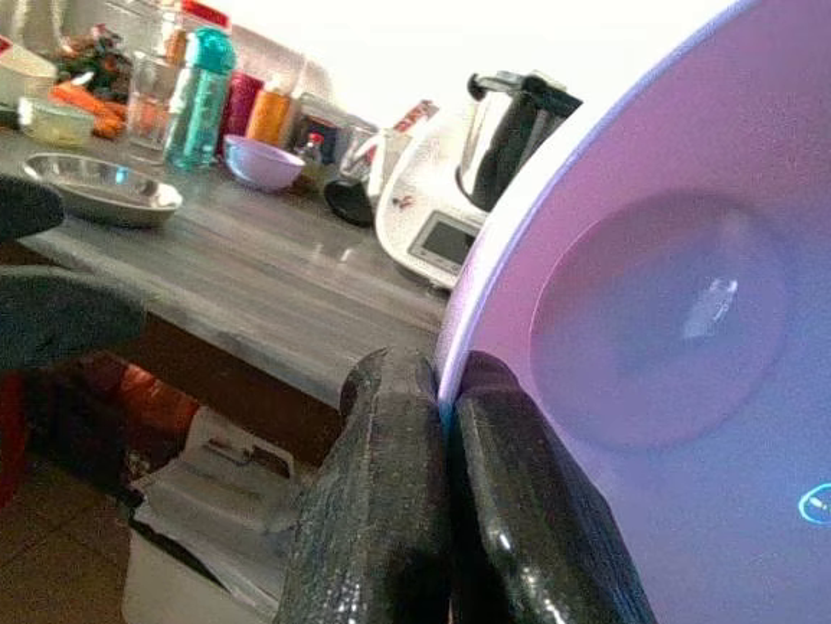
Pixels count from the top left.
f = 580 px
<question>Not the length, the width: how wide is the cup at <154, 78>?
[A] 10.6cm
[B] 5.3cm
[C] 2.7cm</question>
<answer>[B]</answer>
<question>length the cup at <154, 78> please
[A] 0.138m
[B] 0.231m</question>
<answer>[A]</answer>
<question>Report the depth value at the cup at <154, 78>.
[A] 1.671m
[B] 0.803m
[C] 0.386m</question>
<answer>[B]</answer>
